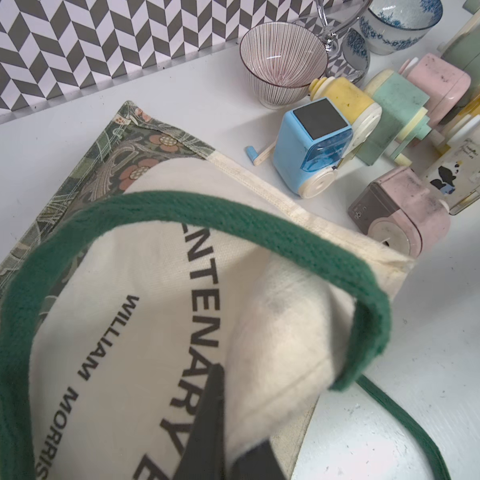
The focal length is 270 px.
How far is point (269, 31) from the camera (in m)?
0.40
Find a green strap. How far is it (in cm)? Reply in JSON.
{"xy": [19, 462], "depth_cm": 11.3}
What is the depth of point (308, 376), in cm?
7.5
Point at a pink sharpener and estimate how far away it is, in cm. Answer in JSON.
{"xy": [443, 81], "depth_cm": 32.5}
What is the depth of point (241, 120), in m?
0.41
